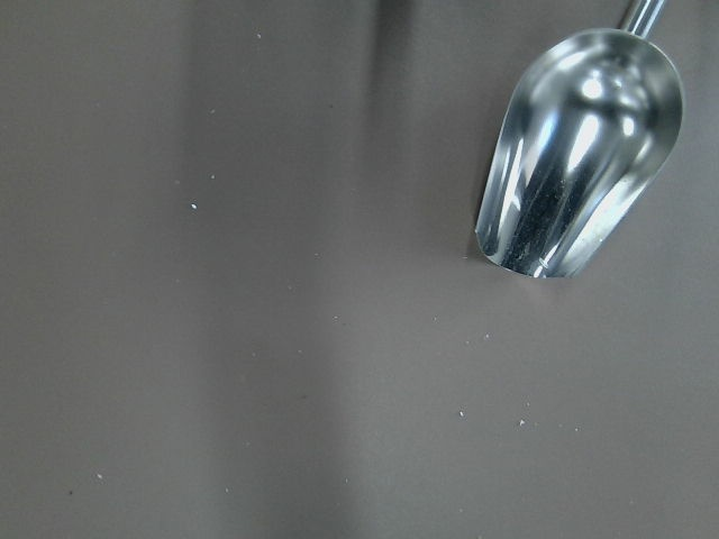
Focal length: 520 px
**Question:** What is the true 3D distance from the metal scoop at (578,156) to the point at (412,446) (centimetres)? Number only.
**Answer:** 22

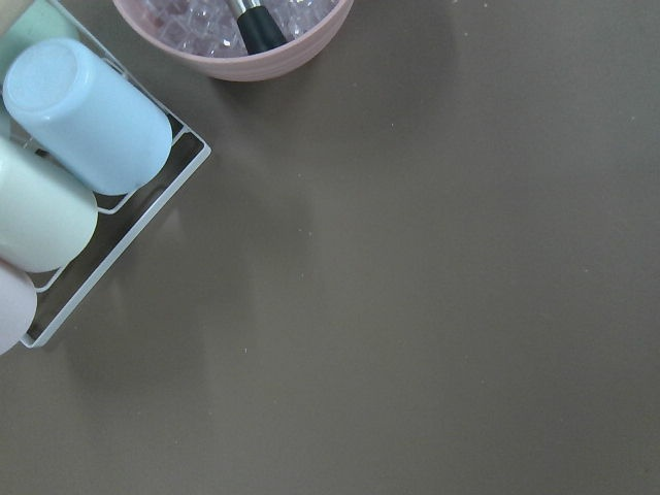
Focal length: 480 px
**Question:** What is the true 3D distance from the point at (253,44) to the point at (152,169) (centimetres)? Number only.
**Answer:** 11

